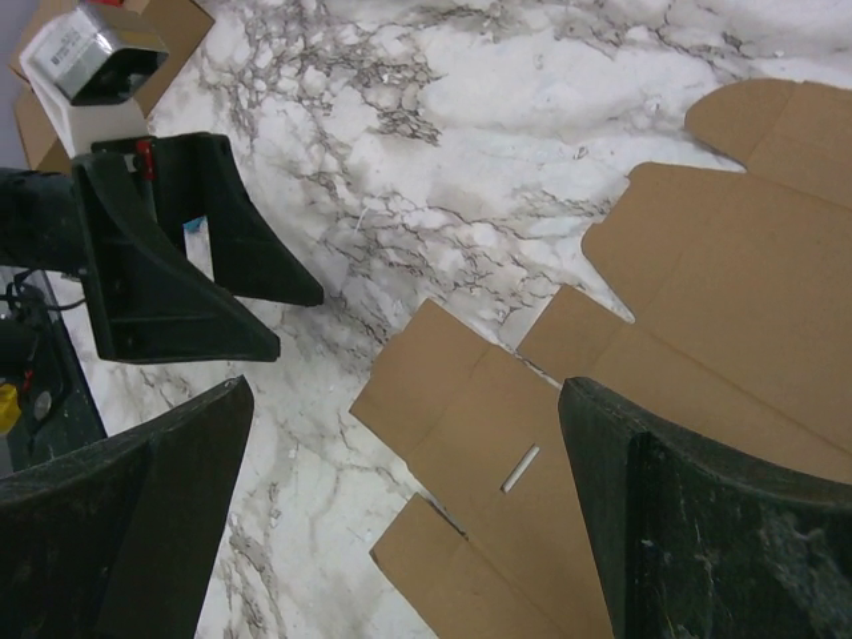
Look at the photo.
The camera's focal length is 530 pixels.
> How far must you still advance to be level with the box at (728, 265)? No need to be exact.
Around 4 inches
> How far do the fingertips need to slide left or right to match up with the box at (728, 265)? No need to be exact.
Right by 6 inches
